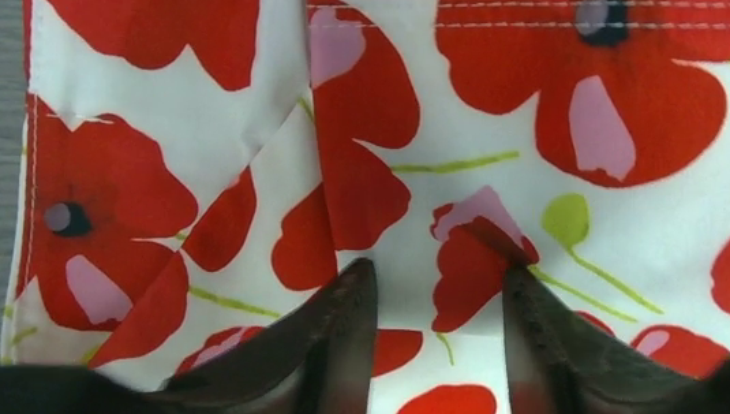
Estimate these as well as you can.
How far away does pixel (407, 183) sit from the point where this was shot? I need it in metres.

0.135 metres

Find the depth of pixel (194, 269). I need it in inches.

6.1 inches

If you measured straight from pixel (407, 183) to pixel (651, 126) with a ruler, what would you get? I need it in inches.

2.2 inches

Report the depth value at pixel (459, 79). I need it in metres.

0.123 metres

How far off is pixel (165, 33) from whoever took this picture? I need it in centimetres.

13.3 centimetres

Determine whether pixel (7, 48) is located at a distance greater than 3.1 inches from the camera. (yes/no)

yes

